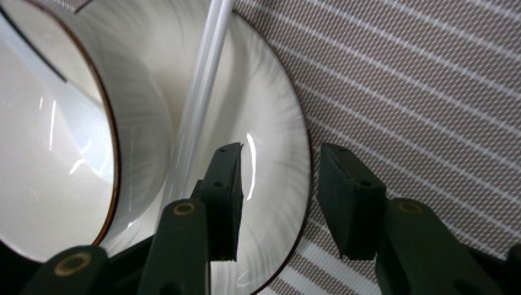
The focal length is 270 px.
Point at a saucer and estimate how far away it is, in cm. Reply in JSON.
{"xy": [270, 130], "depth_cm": 14.2}
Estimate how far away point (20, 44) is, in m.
0.11
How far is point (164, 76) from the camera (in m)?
0.16
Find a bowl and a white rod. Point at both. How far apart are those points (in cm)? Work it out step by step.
Bowl: pixel (54, 140), depth ≈ 16.0 cm
White rod: pixel (198, 103), depth ≈ 15.0 cm
Gap across the image ≈ 9.2 cm
Depth gap = 16.0 - 15.0 = 1.0 cm
Total distance = √(gap across the image² + depth gap²) = √(9.2² + 1.0²) = 9.3 cm
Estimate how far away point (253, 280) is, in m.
0.14
